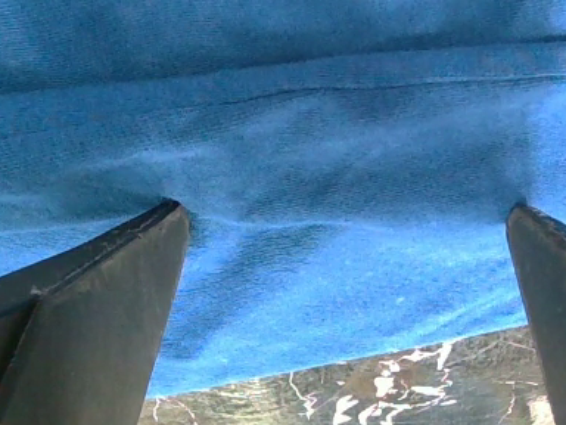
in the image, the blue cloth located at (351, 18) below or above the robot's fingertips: above
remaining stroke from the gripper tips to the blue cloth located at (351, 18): 1.6 cm
